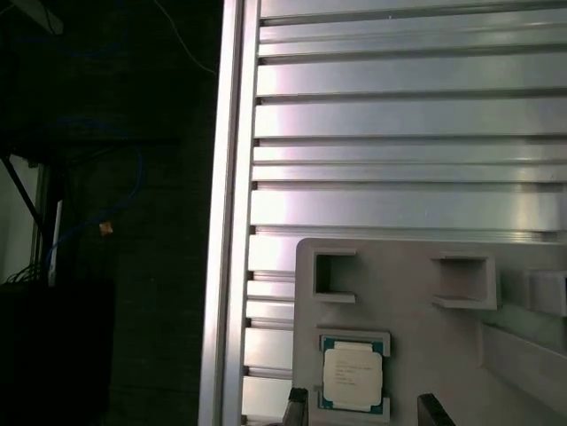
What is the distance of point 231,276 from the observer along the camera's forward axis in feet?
0.98

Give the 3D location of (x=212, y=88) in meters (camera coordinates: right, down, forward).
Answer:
(-0.251, -0.453, 1.221)

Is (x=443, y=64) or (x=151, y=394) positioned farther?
(x=151, y=394)

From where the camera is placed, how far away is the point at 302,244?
29.3cm

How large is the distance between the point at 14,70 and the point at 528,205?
1638 millimetres

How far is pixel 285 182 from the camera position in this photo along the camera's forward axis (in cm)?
30.2

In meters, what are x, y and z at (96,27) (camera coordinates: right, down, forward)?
(-0.685, -0.695, 1.263)

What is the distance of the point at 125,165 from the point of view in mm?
1210

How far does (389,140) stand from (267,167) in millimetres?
106

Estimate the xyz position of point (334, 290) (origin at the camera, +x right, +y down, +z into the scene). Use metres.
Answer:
(0.042, 0.060, 0.292)

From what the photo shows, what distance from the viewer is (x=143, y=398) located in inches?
45.75

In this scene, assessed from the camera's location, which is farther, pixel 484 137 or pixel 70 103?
pixel 70 103

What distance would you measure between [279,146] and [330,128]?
0.05 metres

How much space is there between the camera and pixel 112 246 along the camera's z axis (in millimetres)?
1195

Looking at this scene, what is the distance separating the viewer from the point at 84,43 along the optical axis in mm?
1261

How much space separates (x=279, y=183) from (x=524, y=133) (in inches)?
8.44

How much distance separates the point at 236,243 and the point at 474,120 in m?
0.23

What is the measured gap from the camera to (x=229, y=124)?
304mm

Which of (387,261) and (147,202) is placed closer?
(387,261)

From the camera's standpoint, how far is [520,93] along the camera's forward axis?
300mm

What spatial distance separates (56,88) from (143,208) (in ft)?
1.83
